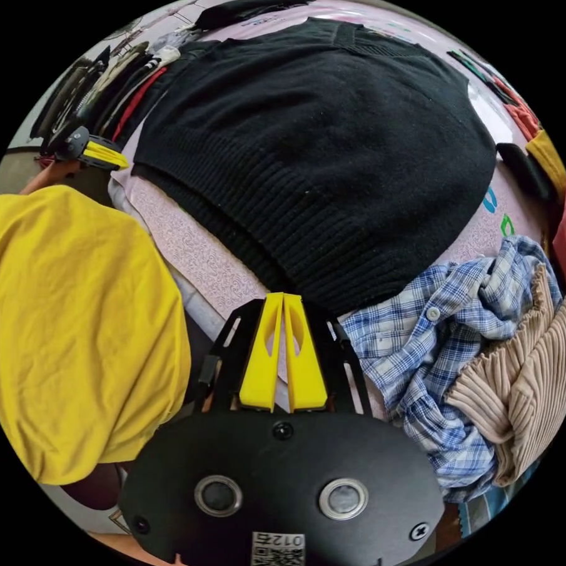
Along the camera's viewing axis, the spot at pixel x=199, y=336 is 7.6in out.
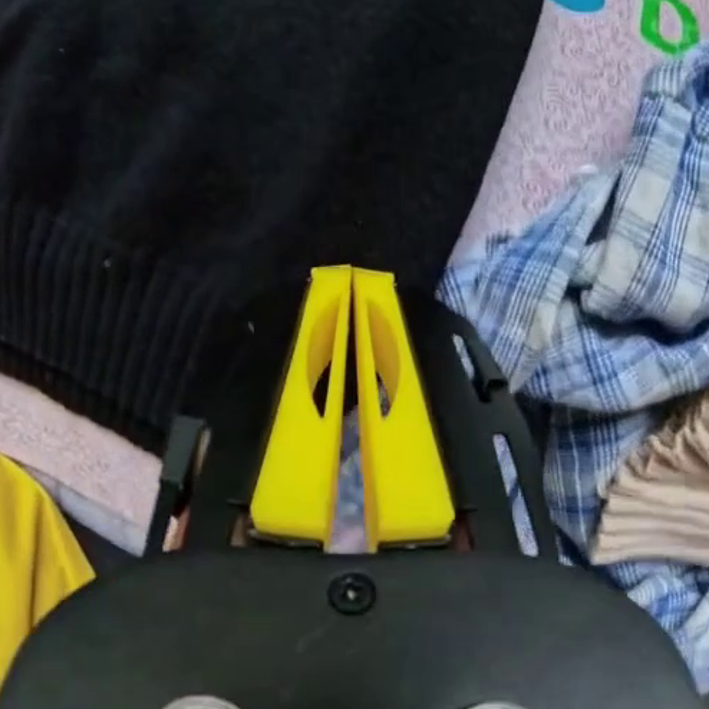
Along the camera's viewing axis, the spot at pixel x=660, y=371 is 3.9in out.
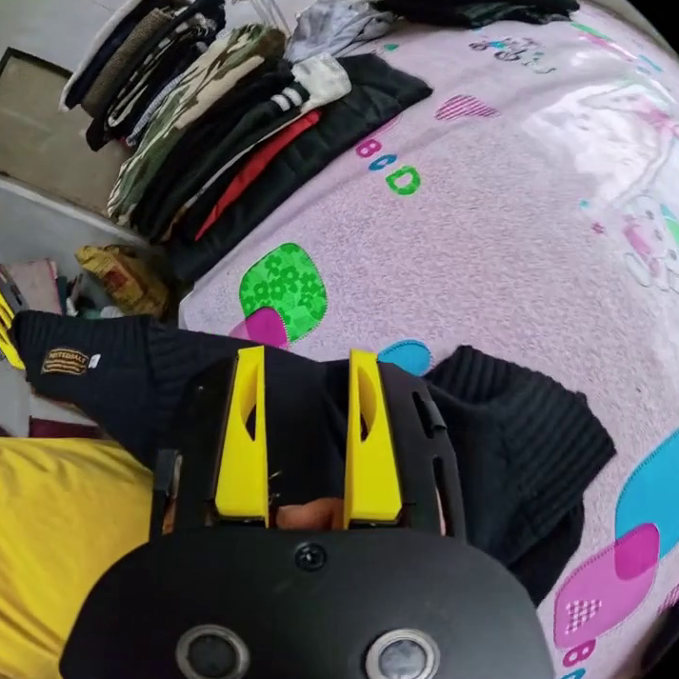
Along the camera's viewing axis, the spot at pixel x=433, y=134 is 10.4in out.
